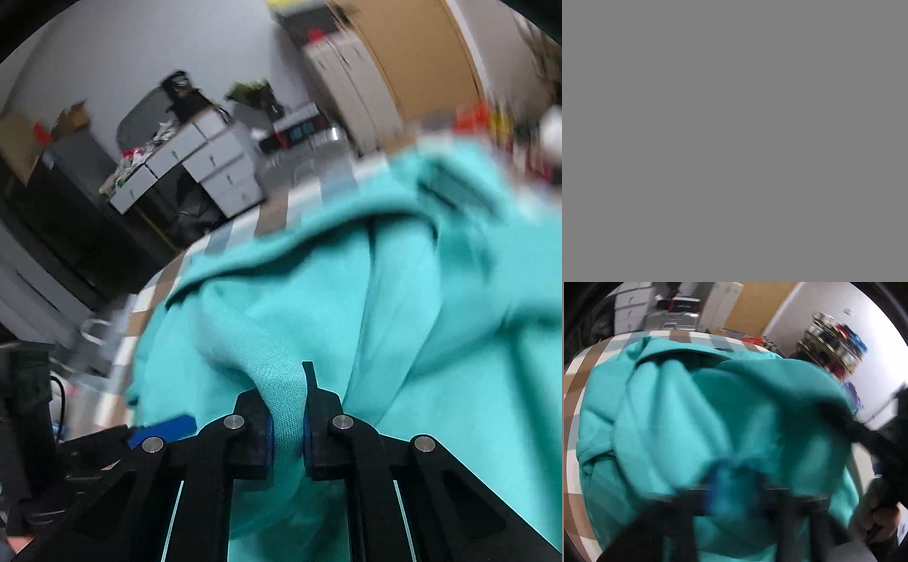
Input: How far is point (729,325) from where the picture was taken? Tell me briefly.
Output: Maybe 1.45 m.
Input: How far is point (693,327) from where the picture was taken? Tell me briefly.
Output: Maybe 0.81 m.
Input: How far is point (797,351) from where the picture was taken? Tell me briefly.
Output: Maybe 1.26 m.
